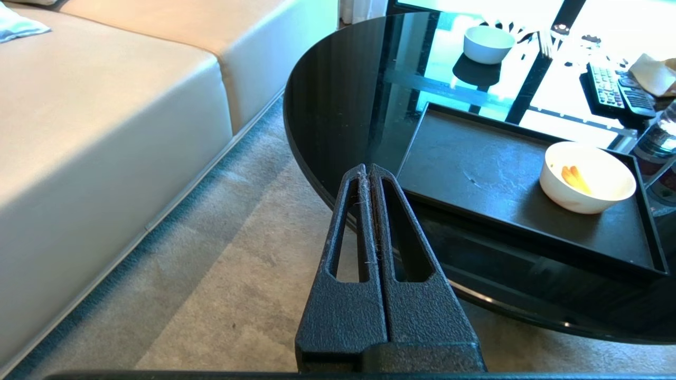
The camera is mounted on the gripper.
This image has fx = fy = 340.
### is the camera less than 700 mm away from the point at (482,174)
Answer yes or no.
yes

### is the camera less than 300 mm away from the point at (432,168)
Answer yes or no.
no

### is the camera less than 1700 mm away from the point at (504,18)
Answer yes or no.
yes

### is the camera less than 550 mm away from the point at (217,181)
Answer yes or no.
no

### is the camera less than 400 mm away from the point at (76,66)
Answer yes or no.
no

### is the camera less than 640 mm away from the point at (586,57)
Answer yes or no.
no

